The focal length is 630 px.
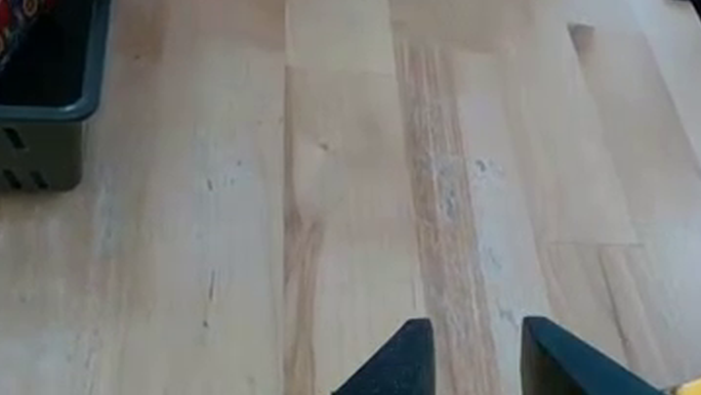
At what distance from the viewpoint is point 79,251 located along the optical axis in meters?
0.201

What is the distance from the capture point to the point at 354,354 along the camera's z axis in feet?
0.643

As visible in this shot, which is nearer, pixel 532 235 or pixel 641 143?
pixel 532 235

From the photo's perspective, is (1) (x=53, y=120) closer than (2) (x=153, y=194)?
Yes

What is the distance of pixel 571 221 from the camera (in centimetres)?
24.2

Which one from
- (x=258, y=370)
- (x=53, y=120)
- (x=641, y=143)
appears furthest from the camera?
(x=641, y=143)

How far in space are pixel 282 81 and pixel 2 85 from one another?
0.314 ft

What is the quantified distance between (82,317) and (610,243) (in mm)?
186

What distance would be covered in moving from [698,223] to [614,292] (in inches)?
2.39

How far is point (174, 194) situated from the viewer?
0.218 metres

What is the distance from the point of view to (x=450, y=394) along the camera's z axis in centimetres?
19.4

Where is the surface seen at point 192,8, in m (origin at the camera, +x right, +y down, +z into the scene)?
(-0.064, -0.077, 0.271)

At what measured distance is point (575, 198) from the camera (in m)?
0.249

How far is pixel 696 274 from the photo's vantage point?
23.8 centimetres

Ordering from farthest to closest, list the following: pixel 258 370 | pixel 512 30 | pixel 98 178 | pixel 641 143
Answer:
pixel 512 30 → pixel 641 143 → pixel 98 178 → pixel 258 370

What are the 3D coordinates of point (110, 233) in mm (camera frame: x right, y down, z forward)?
(-75, 12, 206)

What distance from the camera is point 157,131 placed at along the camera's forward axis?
0.232 metres

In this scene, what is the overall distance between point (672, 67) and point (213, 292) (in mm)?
254

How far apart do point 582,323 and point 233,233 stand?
0.411 feet

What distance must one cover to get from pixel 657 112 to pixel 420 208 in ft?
0.456

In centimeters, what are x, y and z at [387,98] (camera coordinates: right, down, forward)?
(1.6, -4.0, 26.2)

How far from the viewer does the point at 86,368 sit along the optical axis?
0.181 meters
